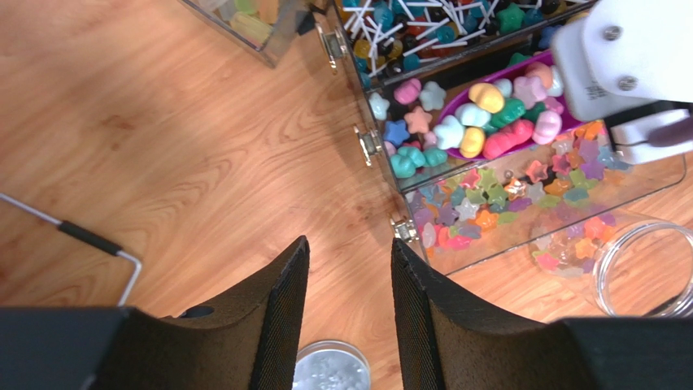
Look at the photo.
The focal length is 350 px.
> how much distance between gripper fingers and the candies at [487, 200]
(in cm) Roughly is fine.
Around 22 centimeters to the candies at [487, 200].
